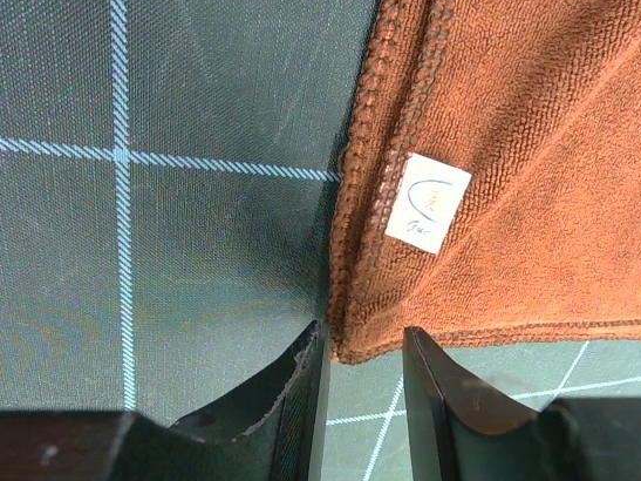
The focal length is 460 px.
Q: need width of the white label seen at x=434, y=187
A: 18 mm
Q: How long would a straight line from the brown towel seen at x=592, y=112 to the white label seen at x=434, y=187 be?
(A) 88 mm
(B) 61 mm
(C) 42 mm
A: (B) 61 mm
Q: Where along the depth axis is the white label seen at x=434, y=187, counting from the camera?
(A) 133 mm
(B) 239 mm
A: (A) 133 mm
